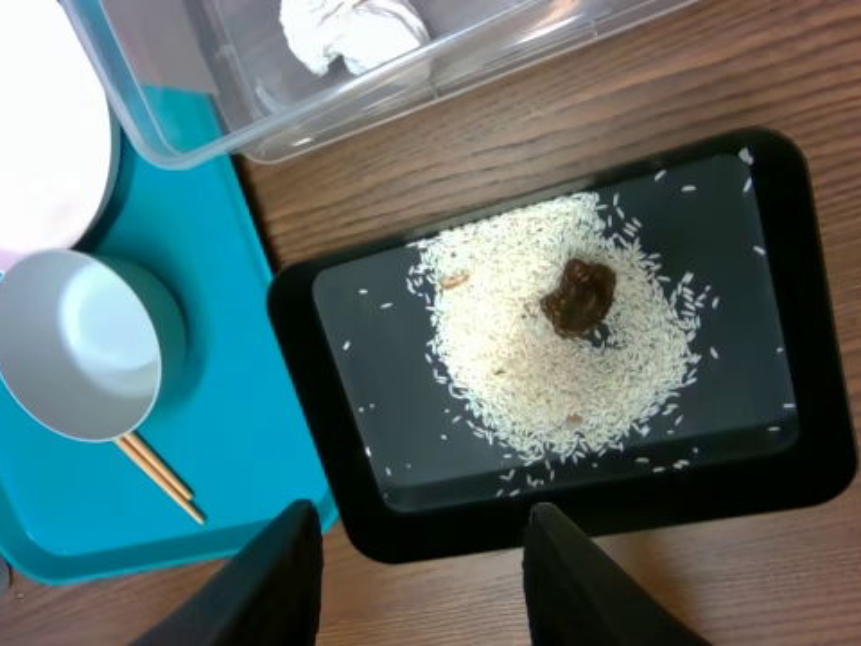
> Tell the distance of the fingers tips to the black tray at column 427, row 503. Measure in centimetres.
29.0 centimetres
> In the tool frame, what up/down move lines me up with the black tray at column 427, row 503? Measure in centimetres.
down: 19.0 centimetres
